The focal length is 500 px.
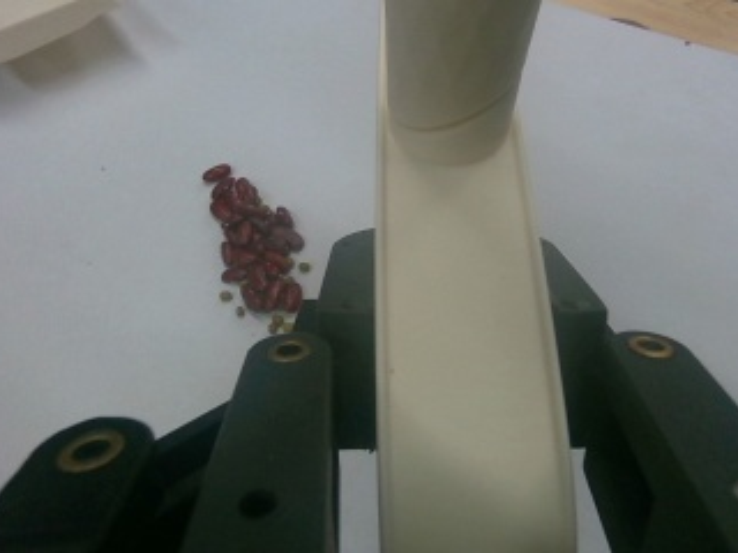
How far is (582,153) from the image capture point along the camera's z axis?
0.261 metres

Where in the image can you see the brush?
[464,337]

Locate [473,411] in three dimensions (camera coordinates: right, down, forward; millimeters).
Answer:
(15, 19, 69)

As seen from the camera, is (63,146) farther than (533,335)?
Yes

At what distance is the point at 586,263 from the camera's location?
222 mm

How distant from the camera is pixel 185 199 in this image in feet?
0.921

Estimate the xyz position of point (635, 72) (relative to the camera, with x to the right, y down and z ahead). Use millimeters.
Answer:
(161, -124, 292)

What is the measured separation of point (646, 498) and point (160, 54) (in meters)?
0.406

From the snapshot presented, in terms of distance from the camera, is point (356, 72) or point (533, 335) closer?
point (533, 335)

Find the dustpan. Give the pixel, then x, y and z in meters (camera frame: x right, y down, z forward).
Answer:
[5, 24], at (-0.238, -0.166, 0.344)

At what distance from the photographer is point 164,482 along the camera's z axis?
0.216 feet

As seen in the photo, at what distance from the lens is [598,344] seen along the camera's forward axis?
7.7 cm

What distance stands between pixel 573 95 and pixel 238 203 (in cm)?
20.2

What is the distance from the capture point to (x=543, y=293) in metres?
0.076

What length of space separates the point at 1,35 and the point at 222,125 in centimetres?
16.7

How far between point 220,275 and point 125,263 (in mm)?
52

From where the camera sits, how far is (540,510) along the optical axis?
2.49 inches

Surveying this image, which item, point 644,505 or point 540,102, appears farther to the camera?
point 540,102

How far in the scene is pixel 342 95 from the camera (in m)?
0.315
